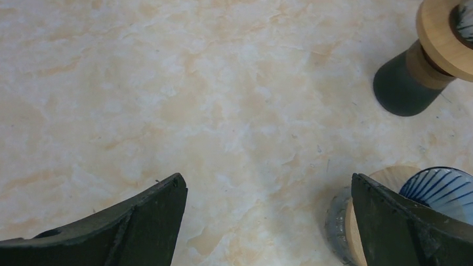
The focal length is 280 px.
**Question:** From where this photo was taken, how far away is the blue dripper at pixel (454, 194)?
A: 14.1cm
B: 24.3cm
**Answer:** B: 24.3cm

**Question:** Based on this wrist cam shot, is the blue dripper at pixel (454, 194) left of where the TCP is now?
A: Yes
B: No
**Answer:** B: No

